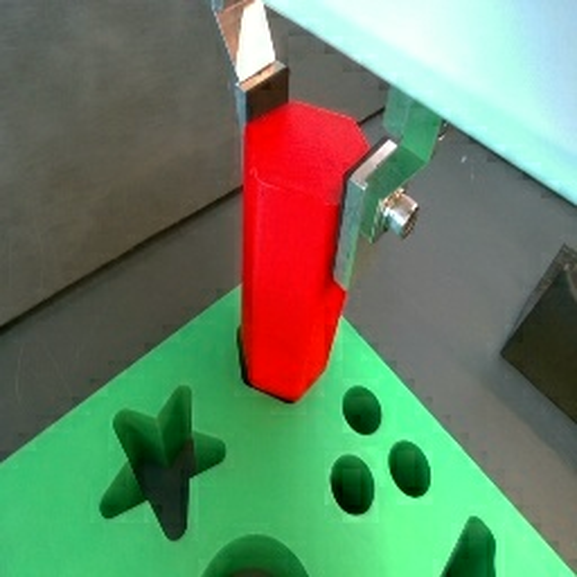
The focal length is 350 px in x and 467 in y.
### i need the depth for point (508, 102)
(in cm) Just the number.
7.0

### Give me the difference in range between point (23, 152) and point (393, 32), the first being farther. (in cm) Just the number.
16.7

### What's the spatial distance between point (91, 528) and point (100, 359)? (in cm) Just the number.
11.4

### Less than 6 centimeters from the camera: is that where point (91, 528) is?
no

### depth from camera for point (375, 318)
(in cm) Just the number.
29.2

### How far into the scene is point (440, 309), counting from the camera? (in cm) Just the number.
30.6

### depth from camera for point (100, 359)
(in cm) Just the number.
24.3

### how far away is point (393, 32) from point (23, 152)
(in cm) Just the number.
26.5

